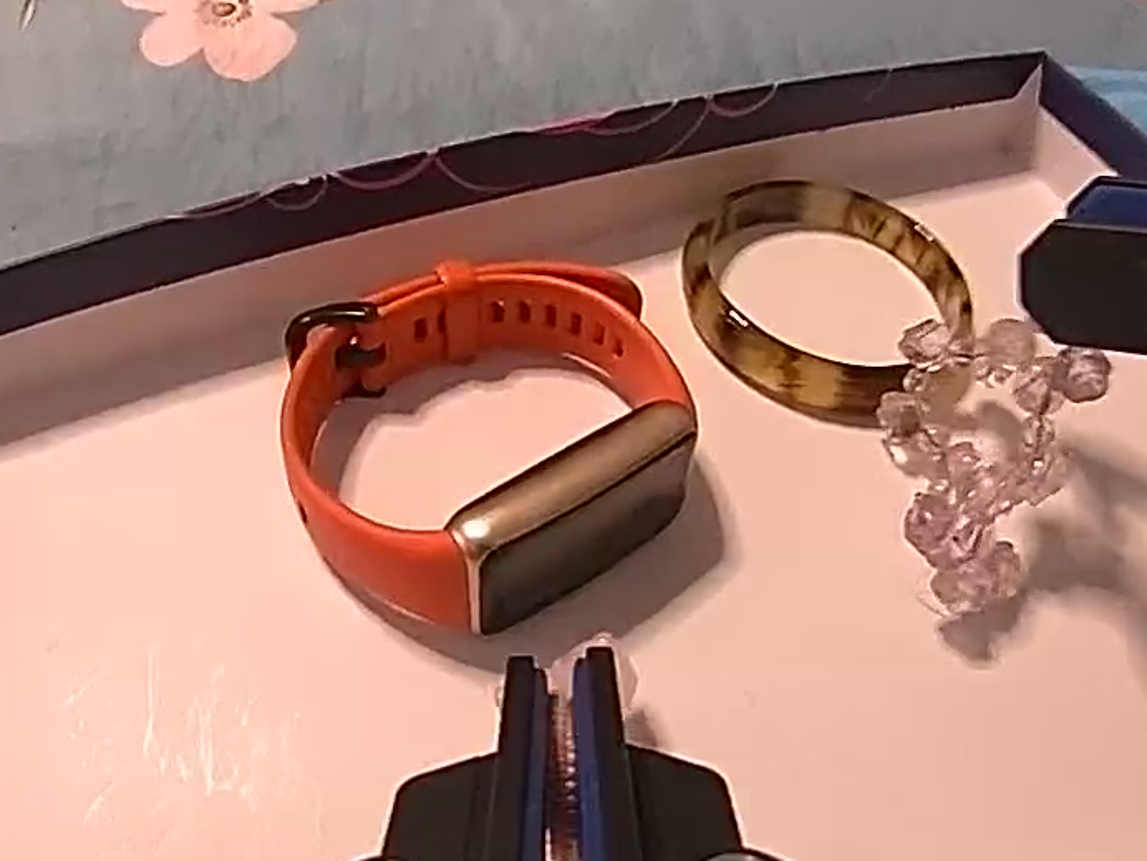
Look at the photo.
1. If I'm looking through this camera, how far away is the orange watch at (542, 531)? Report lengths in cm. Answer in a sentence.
The orange watch at (542, 531) sits 14.1 centimeters from the camera.
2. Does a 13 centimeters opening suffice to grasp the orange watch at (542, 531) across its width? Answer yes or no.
yes
